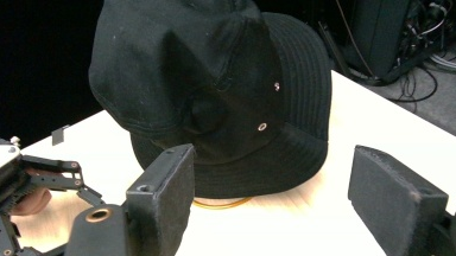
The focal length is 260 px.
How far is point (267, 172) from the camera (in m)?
0.273
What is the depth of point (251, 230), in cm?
32.7
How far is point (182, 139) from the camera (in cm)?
22.3
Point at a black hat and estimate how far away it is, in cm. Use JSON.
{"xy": [210, 68], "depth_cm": 18.6}
